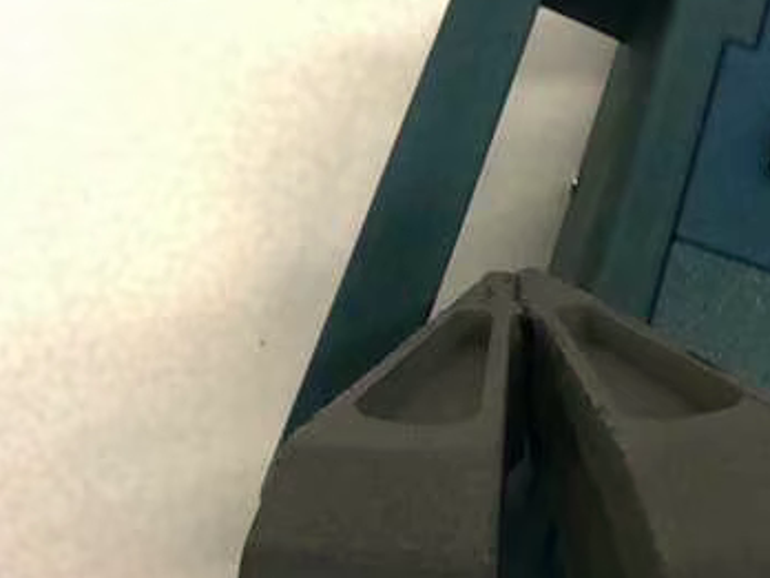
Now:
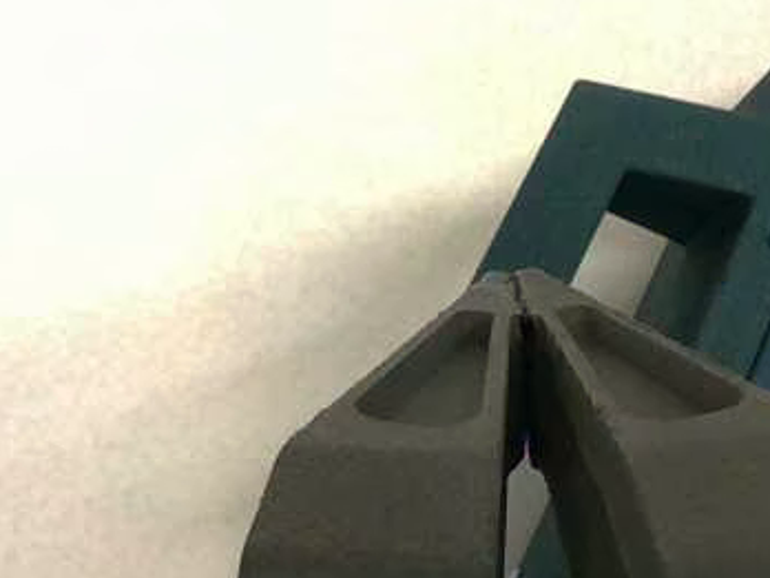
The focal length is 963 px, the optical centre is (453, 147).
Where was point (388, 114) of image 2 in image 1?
out of view
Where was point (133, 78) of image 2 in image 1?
out of view
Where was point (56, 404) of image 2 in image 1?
[19, 252]
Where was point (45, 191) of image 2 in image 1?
[16, 49]
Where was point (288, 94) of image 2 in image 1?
out of view
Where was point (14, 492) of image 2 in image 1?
out of view
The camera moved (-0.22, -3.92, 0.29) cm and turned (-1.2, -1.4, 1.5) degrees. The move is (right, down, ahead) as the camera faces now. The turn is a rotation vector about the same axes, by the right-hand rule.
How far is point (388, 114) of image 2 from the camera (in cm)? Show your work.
Same point in image 1: out of view, so can't triangulate
Depth by eye ≈ 25.7 cm
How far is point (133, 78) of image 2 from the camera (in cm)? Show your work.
Same point in image 1: out of view, so can't triangulate
Depth by eye ≈ 25.7 cm
